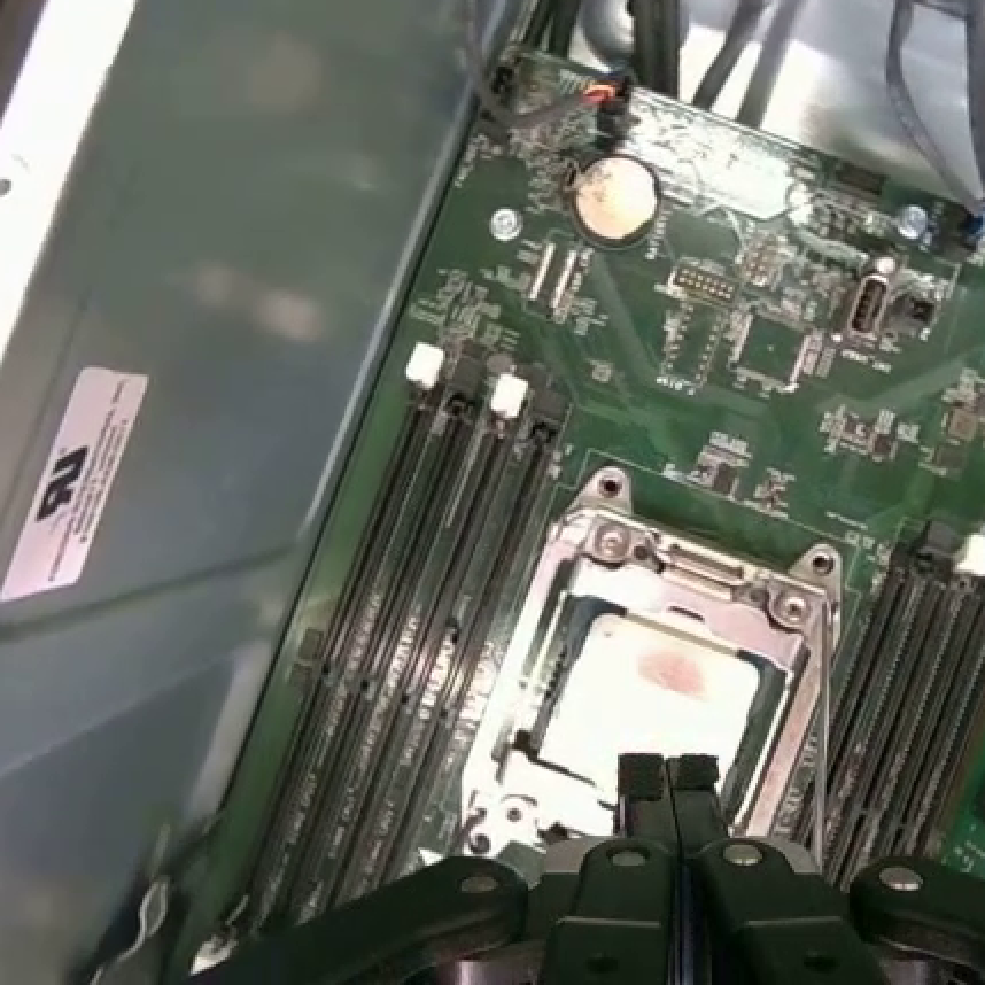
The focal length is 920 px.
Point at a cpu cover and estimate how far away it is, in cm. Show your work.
Location: (689, 568)
Opposite edges: (510, 644), (804, 750)
Size in pixels = √((804 - 510)² + (750 - 644)²) = 313 px
Actual size ≈ 7.7 cm
Depth = focal length · actual size / size in pixels = 920 · 7.7 / 313 = 22.6 cm
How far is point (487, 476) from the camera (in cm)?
22.1
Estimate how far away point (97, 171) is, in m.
0.095
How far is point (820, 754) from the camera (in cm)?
22.3
